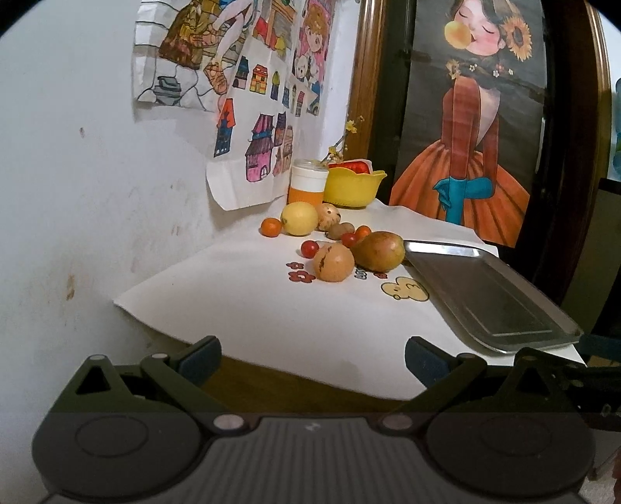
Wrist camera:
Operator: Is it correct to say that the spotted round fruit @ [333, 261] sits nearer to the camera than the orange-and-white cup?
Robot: Yes.
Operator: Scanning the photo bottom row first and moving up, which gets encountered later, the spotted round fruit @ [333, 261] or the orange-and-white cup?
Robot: The orange-and-white cup.
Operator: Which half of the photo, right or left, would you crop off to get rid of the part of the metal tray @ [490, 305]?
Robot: Right.
